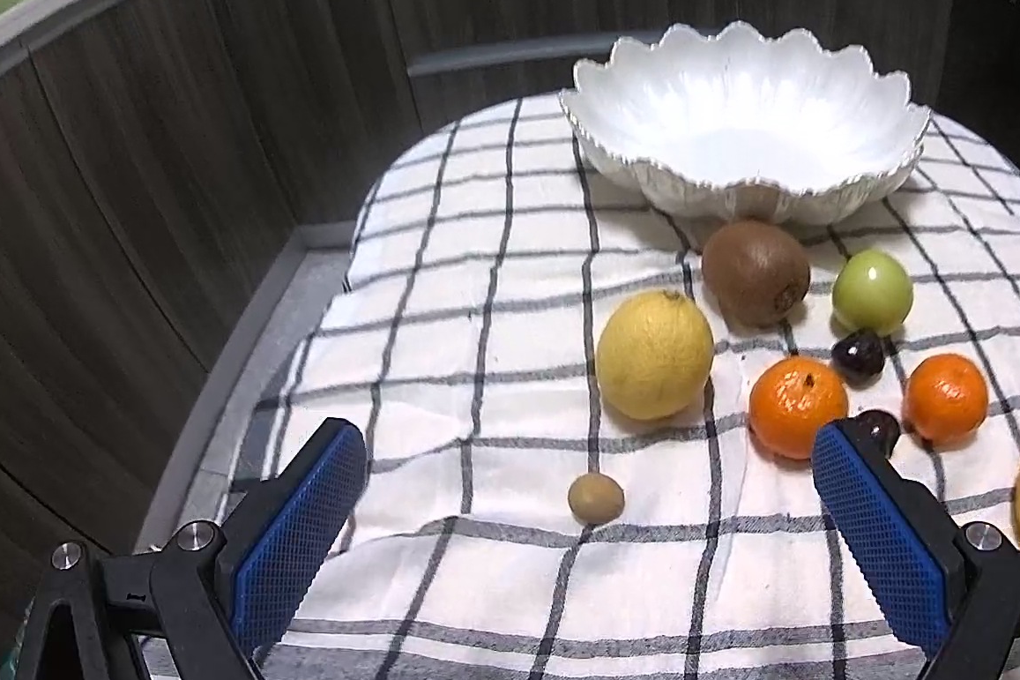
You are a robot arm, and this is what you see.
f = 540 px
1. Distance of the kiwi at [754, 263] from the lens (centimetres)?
About 27.6 centimetres
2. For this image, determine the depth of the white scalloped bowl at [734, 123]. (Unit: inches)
About 18.5 inches
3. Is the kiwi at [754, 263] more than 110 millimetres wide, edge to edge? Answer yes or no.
No
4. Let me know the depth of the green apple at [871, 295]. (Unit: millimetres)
About 258 millimetres
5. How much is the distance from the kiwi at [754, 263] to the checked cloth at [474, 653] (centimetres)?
About 22.9 centimetres
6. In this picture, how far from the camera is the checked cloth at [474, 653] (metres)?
About 0.173 metres
